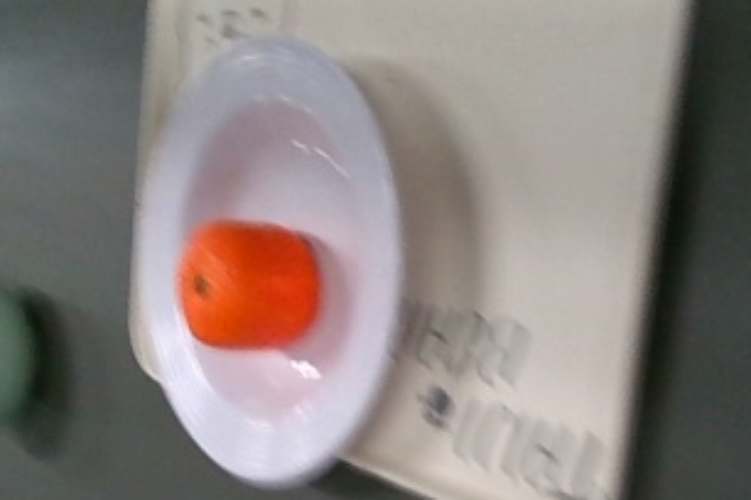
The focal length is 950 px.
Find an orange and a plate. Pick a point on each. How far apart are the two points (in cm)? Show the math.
Orange: pixel (254, 283), depth ≈ 45.6 cm
Plate: pixel (337, 165), depth ≈ 47.4 cm
Offset in the image plane ≈ 7.1 cm
Depth offset = 47.4 − 45.6 = 1.8 cm
Straight-line distance = √(offset in the image plane² + depth offset²) = √(7.1² + 1.8²) = 7.3 cm
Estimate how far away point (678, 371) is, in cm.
35.0
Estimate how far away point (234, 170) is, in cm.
51.9
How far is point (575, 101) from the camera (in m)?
0.37
